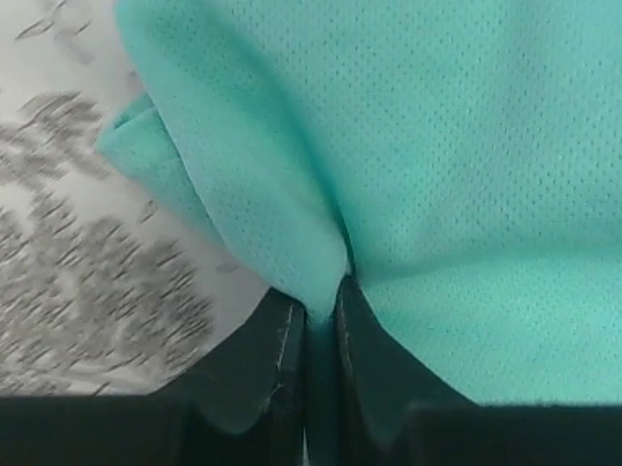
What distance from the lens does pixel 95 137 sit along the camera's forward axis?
16.3cm

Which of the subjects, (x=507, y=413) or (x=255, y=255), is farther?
(x=255, y=255)

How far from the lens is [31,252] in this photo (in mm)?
174

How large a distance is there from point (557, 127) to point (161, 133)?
0.08m

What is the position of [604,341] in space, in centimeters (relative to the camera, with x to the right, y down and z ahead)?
(6.5, 2.4, 14.1)

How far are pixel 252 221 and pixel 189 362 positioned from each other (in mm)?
71

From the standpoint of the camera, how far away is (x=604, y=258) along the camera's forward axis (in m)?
0.14

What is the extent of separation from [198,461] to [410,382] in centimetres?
4.6

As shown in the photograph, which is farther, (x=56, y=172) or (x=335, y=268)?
(x=56, y=172)

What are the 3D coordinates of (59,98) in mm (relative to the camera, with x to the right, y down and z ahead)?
(-64, -34, 161)

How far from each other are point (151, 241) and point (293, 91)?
0.217 feet

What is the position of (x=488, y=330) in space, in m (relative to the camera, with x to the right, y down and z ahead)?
(0.039, 0.022, 0.141)

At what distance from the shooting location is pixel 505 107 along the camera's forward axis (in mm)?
126

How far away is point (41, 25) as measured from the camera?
0.513 feet

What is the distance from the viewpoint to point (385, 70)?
0.12 meters

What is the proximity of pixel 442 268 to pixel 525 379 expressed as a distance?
0.03 metres

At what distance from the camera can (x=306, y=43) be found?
4.85 inches

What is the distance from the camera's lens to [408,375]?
8.6 cm

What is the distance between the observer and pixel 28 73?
160 millimetres

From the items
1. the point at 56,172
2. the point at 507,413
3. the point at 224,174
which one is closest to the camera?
the point at 507,413

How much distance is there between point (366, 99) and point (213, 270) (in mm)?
69

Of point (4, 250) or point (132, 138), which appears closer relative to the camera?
point (132, 138)

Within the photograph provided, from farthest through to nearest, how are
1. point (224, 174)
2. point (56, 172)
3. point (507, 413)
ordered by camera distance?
point (56, 172)
point (224, 174)
point (507, 413)
